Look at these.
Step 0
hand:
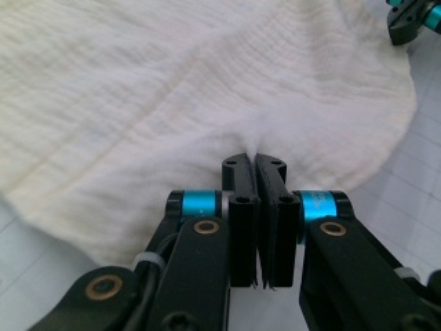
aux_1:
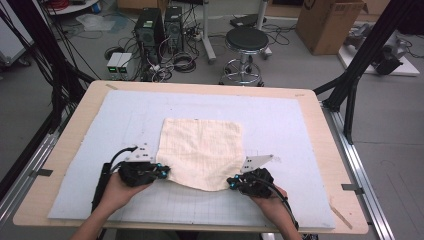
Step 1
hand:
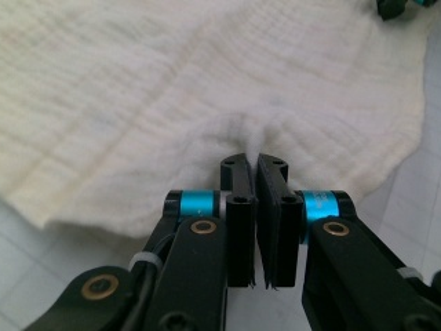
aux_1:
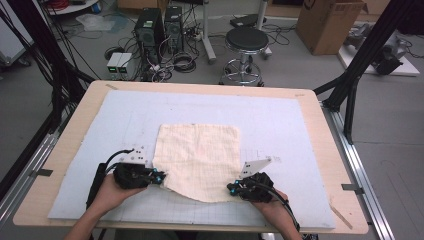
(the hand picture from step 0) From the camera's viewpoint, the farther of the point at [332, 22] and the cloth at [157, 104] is the point at [332, 22].
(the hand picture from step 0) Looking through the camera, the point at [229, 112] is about 18.2 centimetres away.
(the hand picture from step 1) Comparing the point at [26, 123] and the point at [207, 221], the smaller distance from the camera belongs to the point at [207, 221].
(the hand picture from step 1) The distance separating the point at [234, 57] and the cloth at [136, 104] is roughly 7.5 centimetres.
